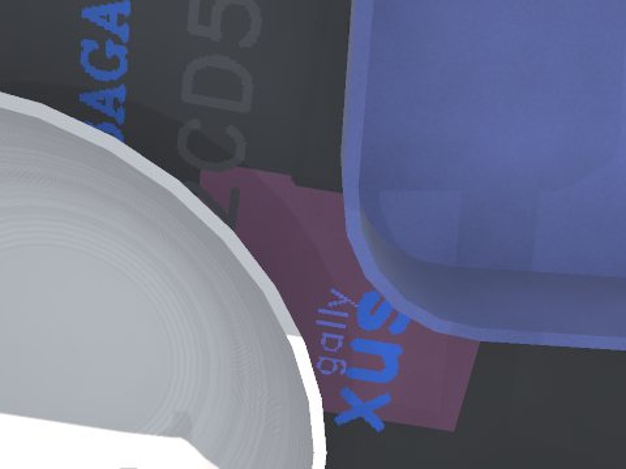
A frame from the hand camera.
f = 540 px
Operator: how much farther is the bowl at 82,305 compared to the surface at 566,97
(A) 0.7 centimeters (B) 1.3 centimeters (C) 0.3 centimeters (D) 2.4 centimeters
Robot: (D) 2.4 centimeters
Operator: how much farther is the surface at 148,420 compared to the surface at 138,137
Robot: 2.5 centimeters.
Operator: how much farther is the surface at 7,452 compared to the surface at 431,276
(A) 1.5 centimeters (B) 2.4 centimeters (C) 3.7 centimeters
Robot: (C) 3.7 centimeters
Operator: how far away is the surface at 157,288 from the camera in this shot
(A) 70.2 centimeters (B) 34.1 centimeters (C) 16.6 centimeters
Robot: (C) 16.6 centimeters
